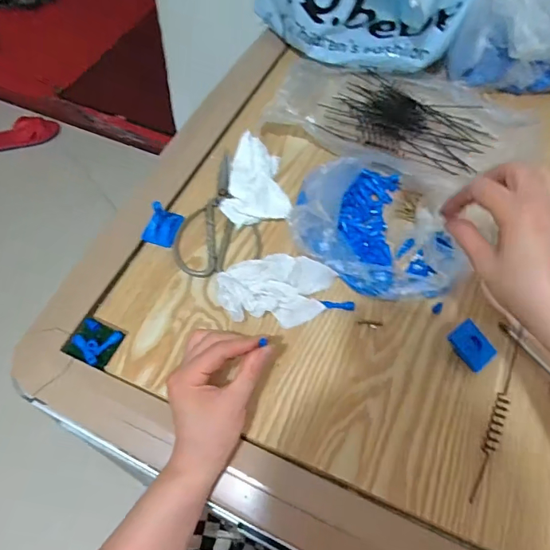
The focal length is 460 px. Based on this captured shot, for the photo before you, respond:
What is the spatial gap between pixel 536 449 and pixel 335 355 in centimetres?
19.9

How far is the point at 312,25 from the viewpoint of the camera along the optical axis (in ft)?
2.090

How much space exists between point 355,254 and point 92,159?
165.4 cm

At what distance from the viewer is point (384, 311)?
1.599ft

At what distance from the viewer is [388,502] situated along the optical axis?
0.392 m

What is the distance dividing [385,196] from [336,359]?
0.222 metres

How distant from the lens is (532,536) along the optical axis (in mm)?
387

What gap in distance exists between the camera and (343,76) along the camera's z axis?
0.688m

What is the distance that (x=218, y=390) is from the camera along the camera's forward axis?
358 millimetres

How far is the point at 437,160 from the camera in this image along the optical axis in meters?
0.602

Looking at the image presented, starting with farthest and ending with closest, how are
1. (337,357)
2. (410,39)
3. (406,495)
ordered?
(410,39)
(337,357)
(406,495)

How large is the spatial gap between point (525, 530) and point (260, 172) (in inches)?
17.21

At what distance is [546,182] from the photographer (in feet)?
1.044

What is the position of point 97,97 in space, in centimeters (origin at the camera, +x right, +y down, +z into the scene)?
(-74.5, -74.5, 193.8)

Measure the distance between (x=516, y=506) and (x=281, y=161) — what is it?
441 mm

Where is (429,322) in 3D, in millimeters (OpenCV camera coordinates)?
(162, 50, 484)

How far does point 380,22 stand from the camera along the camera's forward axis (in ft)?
2.154

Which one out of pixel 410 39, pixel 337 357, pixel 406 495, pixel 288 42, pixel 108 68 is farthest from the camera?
pixel 108 68

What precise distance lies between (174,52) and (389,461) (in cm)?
120.9

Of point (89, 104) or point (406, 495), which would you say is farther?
point (89, 104)

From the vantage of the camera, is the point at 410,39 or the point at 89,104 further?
the point at 89,104

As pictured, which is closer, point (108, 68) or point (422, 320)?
point (422, 320)

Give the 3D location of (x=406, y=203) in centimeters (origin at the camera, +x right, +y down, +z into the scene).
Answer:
(16.0, -8.7, 56.0)
